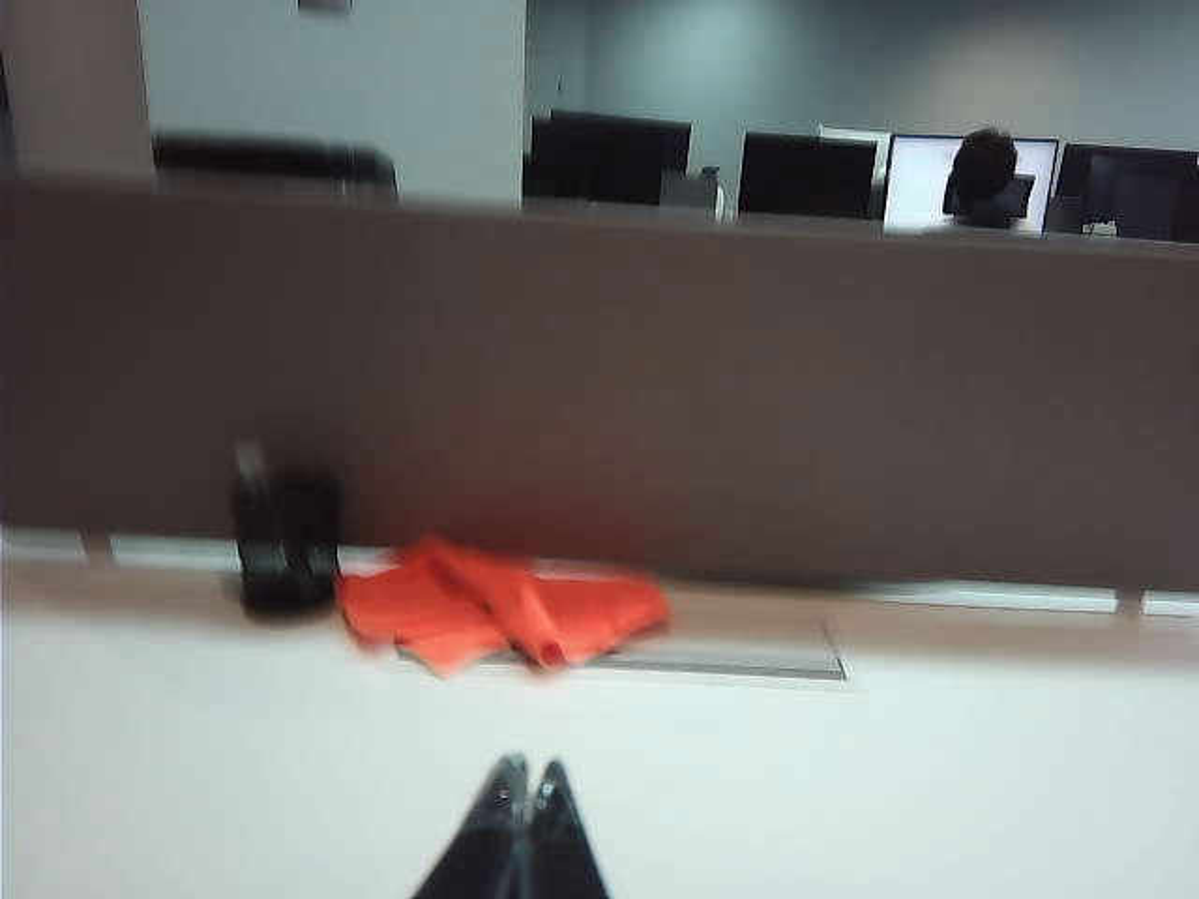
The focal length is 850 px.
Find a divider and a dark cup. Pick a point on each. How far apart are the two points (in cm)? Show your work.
Divider: pixel (748, 394), depth ≈ 75.2 cm
Dark cup: pixel (285, 542), depth ≈ 73.7 cm
Offset in the image plane ≈ 42.3 cm
Depth offset = 75.2 - 73.7 = 1.5 cm
Total distance = √(offset in the image plane² + depth offset²) = √(42.3² + 1.5²) = 42.3 cm
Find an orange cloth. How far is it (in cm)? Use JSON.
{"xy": [503, 602], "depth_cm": 73.2}
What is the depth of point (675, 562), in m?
0.820
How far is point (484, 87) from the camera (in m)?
2.275
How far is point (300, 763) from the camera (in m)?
0.573
